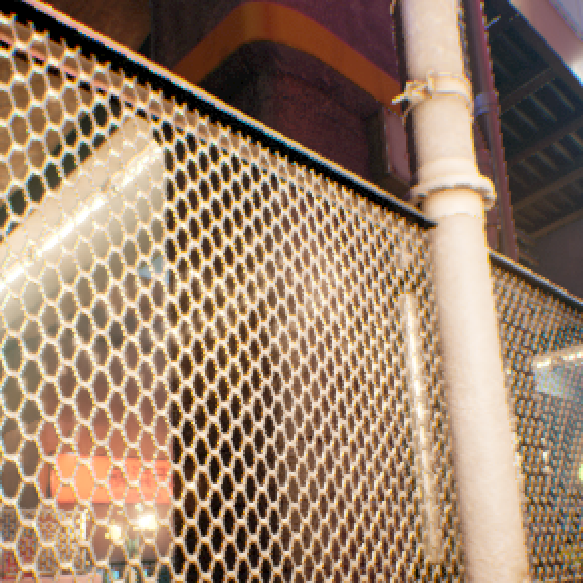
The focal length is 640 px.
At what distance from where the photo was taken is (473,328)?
1.90 metres

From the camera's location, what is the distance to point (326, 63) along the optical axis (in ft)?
16.9

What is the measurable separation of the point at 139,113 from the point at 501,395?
1.22m

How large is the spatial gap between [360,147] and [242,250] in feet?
4.50

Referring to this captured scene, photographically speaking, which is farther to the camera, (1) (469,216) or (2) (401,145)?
(2) (401,145)

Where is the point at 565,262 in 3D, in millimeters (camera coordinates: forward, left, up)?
(17011, -6956, 560)

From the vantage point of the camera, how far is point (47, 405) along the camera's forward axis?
20510 mm

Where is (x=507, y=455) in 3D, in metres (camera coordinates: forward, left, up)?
(1.78, -0.61, -0.47)

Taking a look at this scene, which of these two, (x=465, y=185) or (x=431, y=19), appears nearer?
(x=465, y=185)

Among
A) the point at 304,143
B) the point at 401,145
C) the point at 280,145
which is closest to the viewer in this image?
the point at 280,145

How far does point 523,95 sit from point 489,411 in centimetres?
1229

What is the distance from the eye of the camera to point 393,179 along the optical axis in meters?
5.19

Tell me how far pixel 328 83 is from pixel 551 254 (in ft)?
45.2

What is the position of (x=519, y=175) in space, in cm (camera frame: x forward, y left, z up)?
(1590, -527, 247)

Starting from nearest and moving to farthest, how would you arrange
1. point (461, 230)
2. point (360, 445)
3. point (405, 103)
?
1. point (461, 230)
2. point (405, 103)
3. point (360, 445)

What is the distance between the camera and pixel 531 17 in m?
11.7

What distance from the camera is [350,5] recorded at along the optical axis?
5.69m

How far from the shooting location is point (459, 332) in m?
1.90

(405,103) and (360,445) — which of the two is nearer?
(405,103)

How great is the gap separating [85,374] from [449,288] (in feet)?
70.6

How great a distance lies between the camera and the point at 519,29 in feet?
37.7

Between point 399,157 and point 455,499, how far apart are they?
389 centimetres

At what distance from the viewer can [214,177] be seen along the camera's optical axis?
5.02 metres
